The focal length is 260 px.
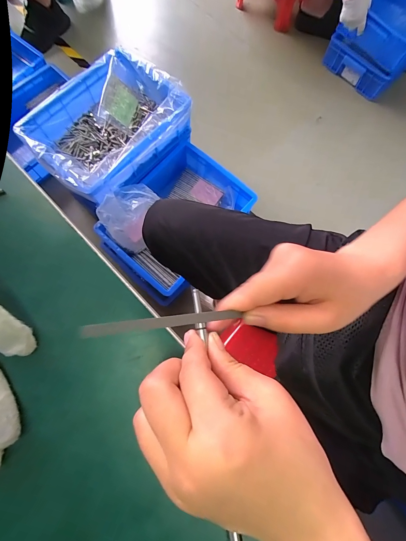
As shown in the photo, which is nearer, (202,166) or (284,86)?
(202,166)

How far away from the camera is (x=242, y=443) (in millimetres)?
113

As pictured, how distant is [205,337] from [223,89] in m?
1.488

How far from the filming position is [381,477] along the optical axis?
1.015 feet

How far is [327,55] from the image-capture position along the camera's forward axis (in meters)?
1.050

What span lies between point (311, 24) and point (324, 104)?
0.328 m

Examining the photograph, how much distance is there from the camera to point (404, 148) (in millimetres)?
1364

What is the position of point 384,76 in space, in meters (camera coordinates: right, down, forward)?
(0.700, -0.750, 1.005)

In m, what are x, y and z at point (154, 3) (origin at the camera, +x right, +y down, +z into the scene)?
(-0.202, -1.107, 1.077)

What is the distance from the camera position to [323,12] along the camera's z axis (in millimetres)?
1154

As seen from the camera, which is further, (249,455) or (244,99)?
(244,99)

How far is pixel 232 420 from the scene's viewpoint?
0.118 m

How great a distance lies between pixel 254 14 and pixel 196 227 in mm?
1342

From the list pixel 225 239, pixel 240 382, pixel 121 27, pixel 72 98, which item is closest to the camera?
pixel 240 382

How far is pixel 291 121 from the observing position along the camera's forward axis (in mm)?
1451

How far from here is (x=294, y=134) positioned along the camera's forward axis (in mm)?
1519

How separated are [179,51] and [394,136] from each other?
1.143m

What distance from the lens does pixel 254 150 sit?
1.632 m

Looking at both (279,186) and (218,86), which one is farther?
(279,186)

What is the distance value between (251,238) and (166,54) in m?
1.209

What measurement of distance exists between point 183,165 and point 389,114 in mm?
1152

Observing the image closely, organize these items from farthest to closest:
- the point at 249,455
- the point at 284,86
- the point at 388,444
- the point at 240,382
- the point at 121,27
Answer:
1. the point at 284,86
2. the point at 121,27
3. the point at 388,444
4. the point at 240,382
5. the point at 249,455

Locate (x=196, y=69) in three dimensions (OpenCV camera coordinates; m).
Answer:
(-0.030, -0.952, 1.232)
